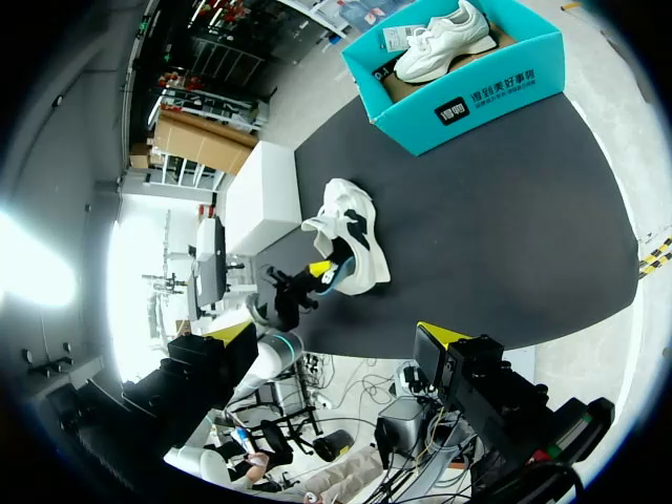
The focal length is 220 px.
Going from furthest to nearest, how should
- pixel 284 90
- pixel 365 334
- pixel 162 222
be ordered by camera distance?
pixel 162 222, pixel 284 90, pixel 365 334

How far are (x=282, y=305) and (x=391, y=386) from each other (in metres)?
1.21

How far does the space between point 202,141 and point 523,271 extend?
3.70 meters

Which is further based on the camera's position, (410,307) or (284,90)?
(284,90)

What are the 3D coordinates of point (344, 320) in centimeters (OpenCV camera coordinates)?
(1.9, 18.7, 54.8)

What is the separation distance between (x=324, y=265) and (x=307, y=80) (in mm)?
2862

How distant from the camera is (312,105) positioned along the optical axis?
2.10m

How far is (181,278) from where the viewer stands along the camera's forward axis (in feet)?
10.80

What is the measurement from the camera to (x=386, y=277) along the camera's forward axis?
458mm

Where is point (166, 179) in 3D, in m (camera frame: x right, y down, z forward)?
(-3.739, -1.505, 3.628)

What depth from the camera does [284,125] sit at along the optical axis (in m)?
2.52

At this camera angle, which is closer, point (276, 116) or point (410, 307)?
point (410, 307)

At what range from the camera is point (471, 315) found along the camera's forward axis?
12.97 inches

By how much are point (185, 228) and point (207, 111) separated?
2.54 m

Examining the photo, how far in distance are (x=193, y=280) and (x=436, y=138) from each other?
280.2cm

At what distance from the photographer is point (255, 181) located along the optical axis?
0.66 metres

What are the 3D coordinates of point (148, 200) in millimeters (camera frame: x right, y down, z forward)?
(-4019, -1017, 3376)

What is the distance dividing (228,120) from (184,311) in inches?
133.13

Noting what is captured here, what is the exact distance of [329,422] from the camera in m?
1.62

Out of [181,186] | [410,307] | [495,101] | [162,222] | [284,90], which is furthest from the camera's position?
[181,186]

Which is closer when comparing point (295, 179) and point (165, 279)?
point (295, 179)

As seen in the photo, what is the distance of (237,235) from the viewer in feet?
2.47

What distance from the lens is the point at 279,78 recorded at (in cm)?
288.0
